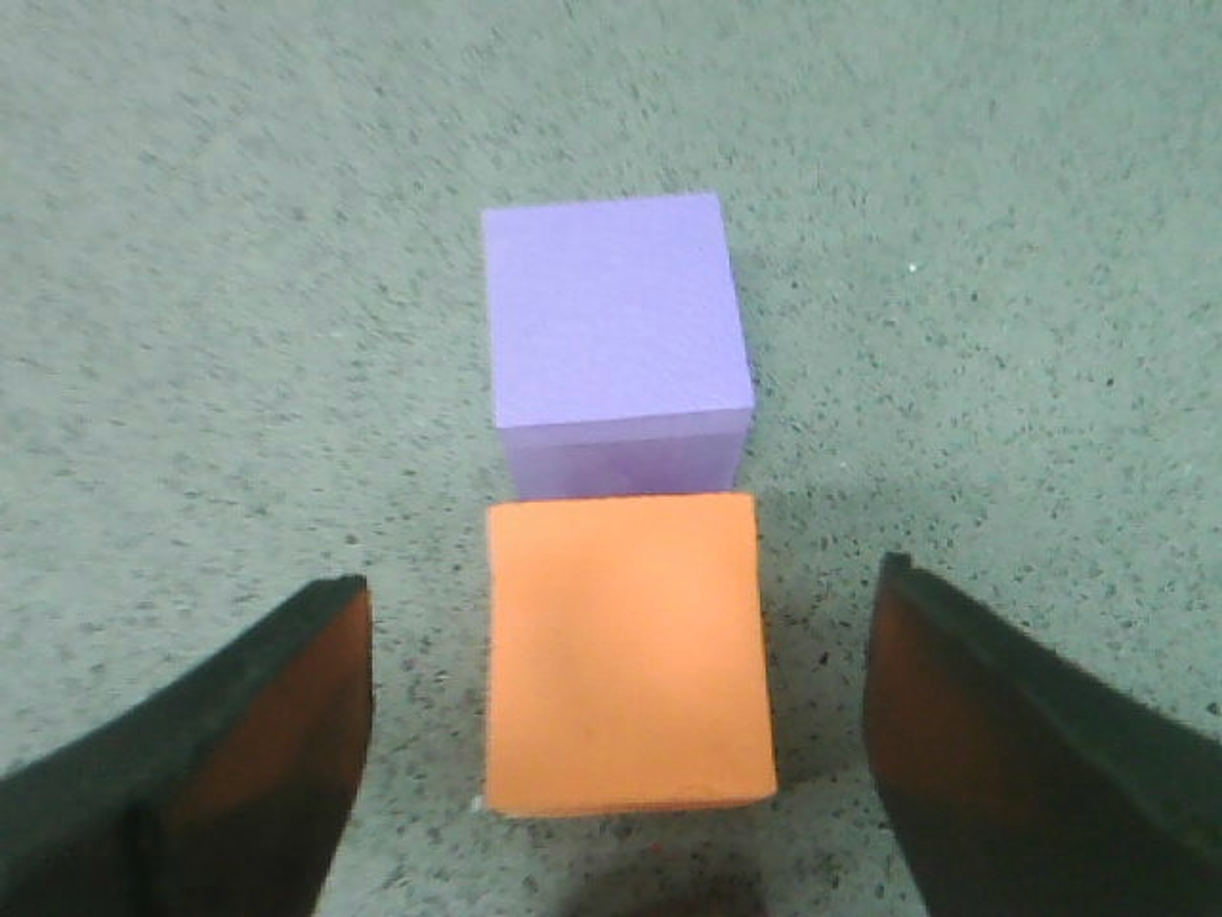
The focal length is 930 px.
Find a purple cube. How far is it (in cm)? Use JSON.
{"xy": [621, 373], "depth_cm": 21.9}
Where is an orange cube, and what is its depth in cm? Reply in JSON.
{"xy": [625, 673], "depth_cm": 19.2}
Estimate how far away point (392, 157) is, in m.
0.322
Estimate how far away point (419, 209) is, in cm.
31.3
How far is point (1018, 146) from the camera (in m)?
0.320
